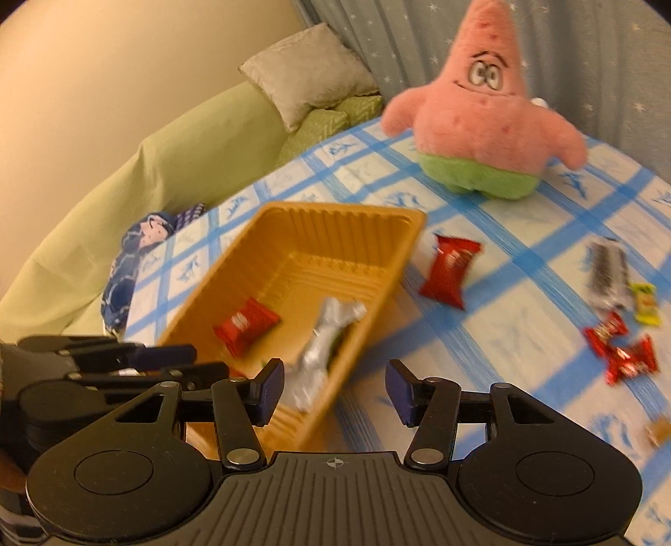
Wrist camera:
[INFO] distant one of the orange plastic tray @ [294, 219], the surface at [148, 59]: the surface at [148, 59]
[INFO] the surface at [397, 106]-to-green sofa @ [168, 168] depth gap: 81.3 cm
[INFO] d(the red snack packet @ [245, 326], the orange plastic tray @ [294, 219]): 13.9 cm
